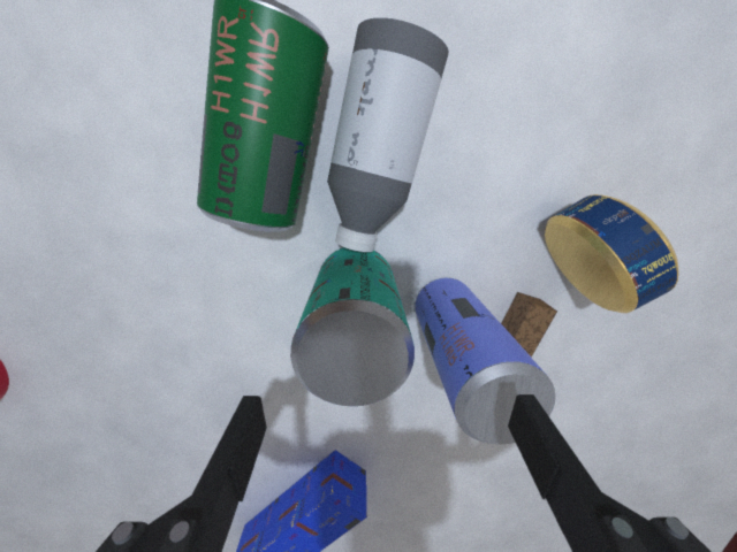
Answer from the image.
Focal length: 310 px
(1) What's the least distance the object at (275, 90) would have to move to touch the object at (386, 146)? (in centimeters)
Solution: 1.5
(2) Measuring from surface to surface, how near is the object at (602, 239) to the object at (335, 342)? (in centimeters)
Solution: 12.4
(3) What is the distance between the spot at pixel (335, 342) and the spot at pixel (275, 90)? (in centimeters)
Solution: 14.1
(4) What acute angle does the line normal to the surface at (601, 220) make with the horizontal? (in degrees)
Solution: 29
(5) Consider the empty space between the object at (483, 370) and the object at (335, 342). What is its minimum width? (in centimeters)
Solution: 2.3
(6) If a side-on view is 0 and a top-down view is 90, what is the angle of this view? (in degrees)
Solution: 71
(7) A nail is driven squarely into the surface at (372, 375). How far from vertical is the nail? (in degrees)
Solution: 0
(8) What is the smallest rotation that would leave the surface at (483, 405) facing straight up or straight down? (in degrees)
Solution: 0
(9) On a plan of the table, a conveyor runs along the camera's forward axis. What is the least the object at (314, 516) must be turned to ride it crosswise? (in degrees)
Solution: 46
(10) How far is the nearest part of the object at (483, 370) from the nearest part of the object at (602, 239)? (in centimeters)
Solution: 7.4
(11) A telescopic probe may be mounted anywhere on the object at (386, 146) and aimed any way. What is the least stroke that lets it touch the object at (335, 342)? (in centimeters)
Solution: 0.5
